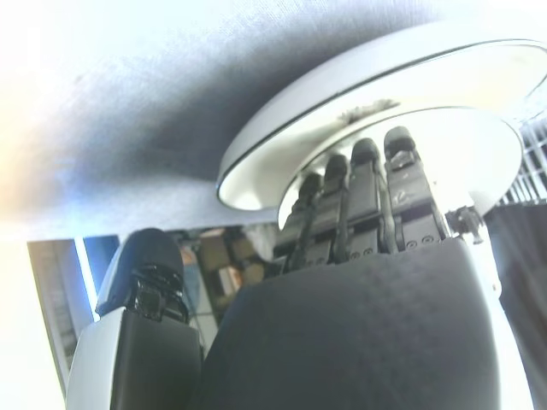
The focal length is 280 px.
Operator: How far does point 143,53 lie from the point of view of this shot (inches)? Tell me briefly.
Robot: Point 143,53 sits about 3.2 in away.
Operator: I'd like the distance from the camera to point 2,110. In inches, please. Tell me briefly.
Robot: The depth is 3.3 in.
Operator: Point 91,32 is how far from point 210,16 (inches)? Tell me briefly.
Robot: About 1.2 in apart.
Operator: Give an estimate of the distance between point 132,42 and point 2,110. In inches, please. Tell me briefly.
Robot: Roughly 1.8 in.
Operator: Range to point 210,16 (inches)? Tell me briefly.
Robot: It's about 3.1 in away.
